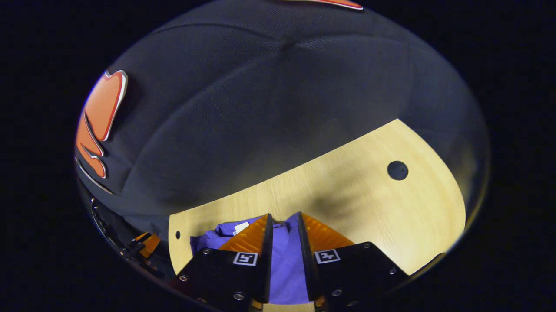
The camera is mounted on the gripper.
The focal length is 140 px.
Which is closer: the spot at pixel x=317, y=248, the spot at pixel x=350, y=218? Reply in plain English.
The spot at pixel x=317, y=248 is nearer.
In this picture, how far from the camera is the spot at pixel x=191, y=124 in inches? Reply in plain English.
6.6 inches.
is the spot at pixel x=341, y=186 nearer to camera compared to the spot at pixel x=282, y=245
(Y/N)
N
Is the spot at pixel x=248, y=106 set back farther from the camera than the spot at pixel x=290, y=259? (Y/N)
N
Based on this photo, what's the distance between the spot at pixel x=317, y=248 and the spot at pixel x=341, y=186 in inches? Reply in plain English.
Roughly 9.7 inches in a straight line.
